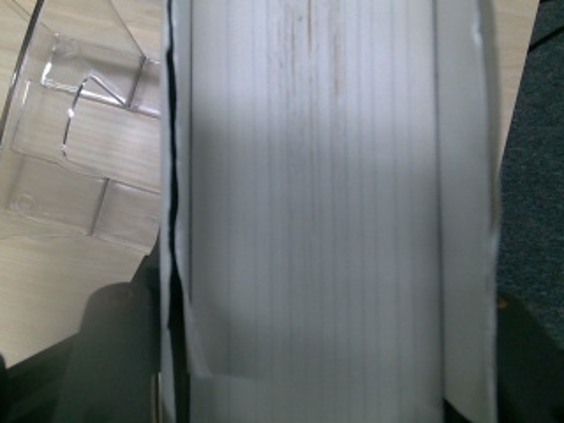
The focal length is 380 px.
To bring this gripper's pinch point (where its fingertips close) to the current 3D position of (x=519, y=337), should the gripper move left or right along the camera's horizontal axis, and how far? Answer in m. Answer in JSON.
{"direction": "right", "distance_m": 0.042}

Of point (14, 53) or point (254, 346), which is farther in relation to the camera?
point (14, 53)

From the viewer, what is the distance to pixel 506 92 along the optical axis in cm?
30.2

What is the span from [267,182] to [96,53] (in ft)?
0.896

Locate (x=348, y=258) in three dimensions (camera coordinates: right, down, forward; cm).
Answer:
(1.1, 0.8, 6.8)

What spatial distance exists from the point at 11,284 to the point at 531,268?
111.7 centimetres

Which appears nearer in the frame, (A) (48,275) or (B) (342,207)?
(B) (342,207)

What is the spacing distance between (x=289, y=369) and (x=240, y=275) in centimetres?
1.9

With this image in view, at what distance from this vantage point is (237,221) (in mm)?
67

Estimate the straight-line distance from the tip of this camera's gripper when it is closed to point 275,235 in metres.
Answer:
0.046

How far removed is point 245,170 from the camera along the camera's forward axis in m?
0.067

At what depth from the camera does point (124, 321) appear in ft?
0.218

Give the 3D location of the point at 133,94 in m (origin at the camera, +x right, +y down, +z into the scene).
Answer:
(-0.114, -0.090, 0.283)

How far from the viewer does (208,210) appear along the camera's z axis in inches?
2.62

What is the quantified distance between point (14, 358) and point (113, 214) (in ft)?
0.447

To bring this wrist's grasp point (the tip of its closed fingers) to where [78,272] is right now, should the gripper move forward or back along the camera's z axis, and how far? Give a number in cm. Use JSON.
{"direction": "forward", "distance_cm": 16.5}

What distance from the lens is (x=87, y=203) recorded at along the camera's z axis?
0.279 meters

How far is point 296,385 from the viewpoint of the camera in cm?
6.8

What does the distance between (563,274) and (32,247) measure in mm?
1167

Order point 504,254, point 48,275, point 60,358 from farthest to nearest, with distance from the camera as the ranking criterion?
point 504,254, point 48,275, point 60,358

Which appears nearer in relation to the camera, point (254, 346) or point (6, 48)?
point (254, 346)

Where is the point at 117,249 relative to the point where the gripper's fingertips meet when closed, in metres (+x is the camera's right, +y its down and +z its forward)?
(-0.123, 0.020, 0.167)

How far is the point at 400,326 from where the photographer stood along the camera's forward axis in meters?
0.068

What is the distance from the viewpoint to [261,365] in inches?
2.65

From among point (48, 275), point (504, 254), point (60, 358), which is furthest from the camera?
point (504, 254)

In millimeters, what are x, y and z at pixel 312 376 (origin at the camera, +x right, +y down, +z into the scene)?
(5, 29, 68)
